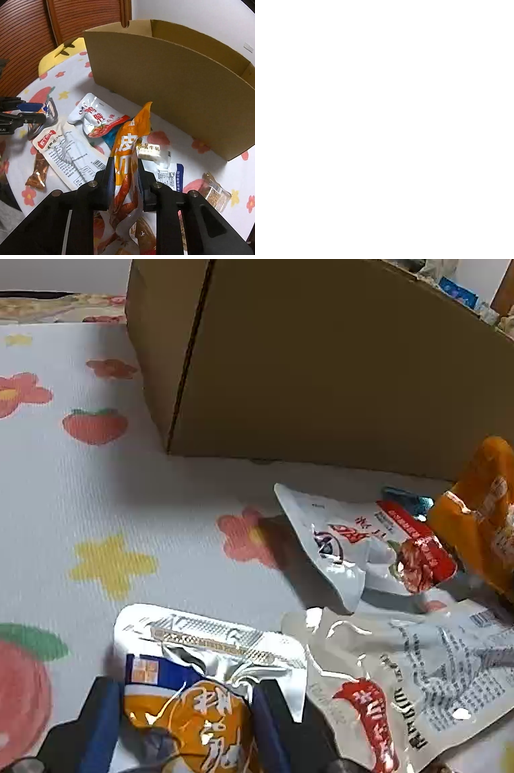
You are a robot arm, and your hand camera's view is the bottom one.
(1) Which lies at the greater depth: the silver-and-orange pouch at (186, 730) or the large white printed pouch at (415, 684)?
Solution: large white printed pouch
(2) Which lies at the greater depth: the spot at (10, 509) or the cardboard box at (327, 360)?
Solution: cardboard box at (327, 360)
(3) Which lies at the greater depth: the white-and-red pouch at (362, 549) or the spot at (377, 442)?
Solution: spot at (377, 442)
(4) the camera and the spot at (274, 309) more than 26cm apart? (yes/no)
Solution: No.
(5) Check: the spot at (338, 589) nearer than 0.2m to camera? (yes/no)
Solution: Yes.
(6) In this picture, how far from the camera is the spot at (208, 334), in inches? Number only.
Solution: 6.4
